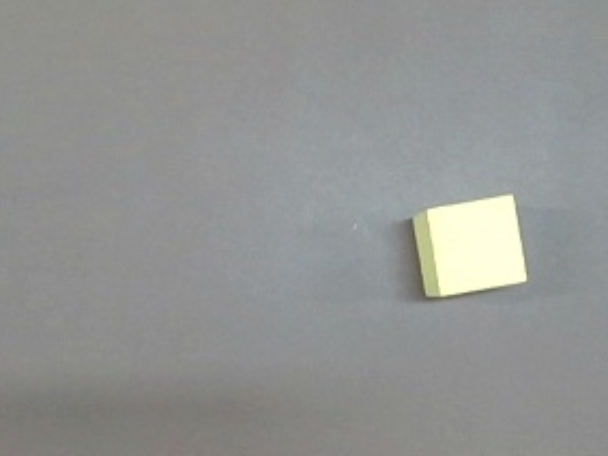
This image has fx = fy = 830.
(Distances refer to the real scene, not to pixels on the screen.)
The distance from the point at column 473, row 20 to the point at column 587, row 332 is 242 millimetres.
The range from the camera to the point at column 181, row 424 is 610 millimetres.
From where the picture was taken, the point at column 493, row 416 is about 611 millimetres away.
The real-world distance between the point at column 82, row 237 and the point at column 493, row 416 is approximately 333 millimetres.
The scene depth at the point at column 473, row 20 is 627 millimetres.
